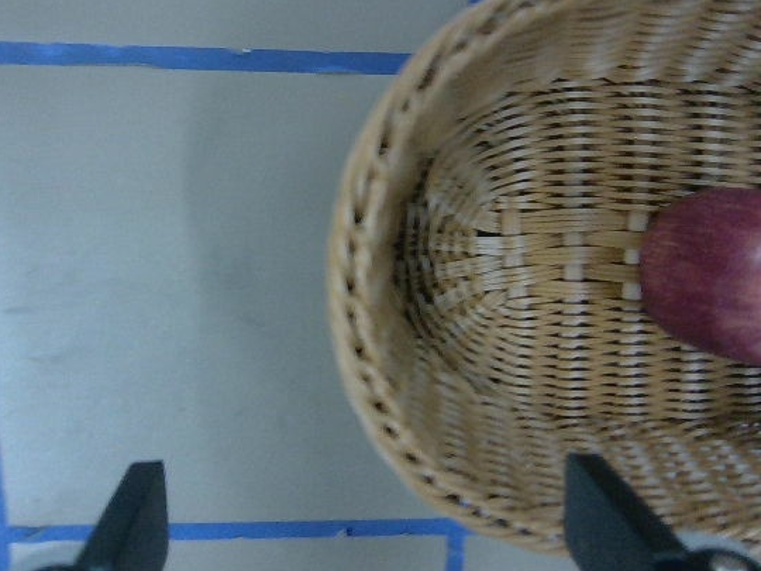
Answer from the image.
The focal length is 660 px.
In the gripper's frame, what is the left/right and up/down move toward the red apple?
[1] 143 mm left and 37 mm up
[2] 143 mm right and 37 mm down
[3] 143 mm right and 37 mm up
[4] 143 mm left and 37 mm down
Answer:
3
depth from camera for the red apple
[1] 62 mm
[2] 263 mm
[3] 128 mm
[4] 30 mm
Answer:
2
